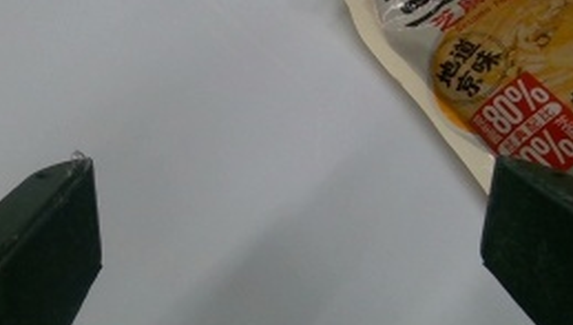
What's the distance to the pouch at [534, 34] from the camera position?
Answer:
15.4 cm
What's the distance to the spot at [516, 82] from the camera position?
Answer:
15.0 cm
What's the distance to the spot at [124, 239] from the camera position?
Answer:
15.3 cm
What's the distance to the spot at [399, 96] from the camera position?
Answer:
17.2 cm
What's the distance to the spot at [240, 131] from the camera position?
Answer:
16.9 cm
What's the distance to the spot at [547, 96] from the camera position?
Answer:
14.4 cm
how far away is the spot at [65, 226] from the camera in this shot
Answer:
7.9 cm
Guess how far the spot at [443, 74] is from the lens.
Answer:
16.4 cm
